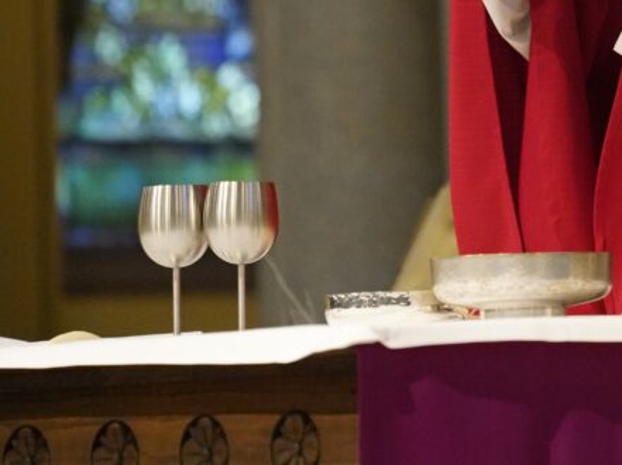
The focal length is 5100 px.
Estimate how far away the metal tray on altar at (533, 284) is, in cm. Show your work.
Endpoints: (432, 287), (611, 282)
Actual size: about 22.1 cm
Size in the image = sqrt((611 - 432)^2 + (287 - 282)^2) = 179 px
Distance from the camera = focal length * actual size / size in the image = 5100 * 22.1 / 179 = 629.7 cm
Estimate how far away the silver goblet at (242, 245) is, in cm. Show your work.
Endpoints: (241, 180), (241, 330)
Actual size: about 20.4 cm
Size in the image = 330 - 180 = 150 px
Distance from the camera = focal length * actual size / size in the image = 5100 * 20.4 / 150 = 693.6 cm
